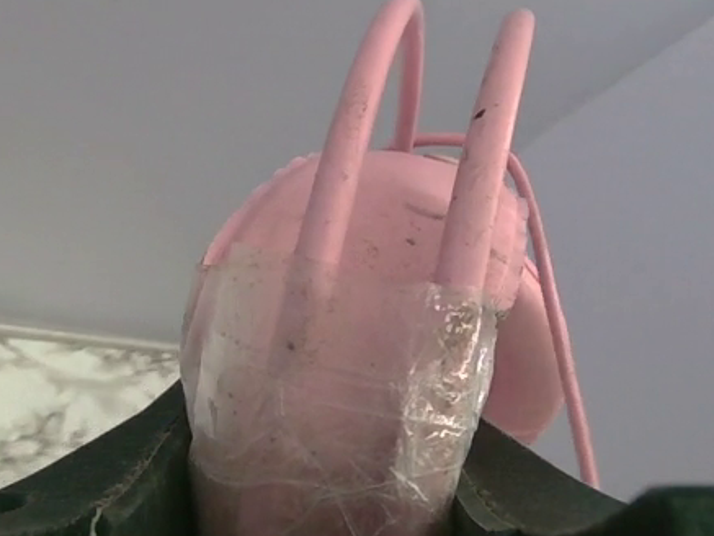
<question>For the spot at pixel (319, 72) and the spot at pixel (270, 415), which is farther from the camera?</question>
<answer>the spot at pixel (319, 72)</answer>
<question>Which object, the spot at pixel (159, 466) or the spot at pixel (533, 157), has more distance to the camera?</question>
<answer>the spot at pixel (533, 157)</answer>
<question>Checking: how far is the spot at pixel (169, 293) from my camera right now? Measure in millimetres.</question>
<answer>about 733 mm</answer>
<question>Which sits closer to the camera, the spot at pixel (443, 491) or the spot at pixel (659, 330), in this frame?</question>
<answer>the spot at pixel (443, 491)</answer>
<question>Could you tell me how far apart the spot at pixel (169, 293) and the spot at pixel (159, 466) really are? Measure in millimetres.</question>
<answer>about 667 mm</answer>
<question>How far is the spot at pixel (319, 72) from the spot at pixel (443, 491)? Measure in millimetres.</question>
<answer>about 502 mm</answer>
<question>Roughly how far is the spot at pixel (270, 415) from the spot at pixel (533, 157) in the actual scene? Measure in millimetres.</question>
<answer>about 793 mm</answer>
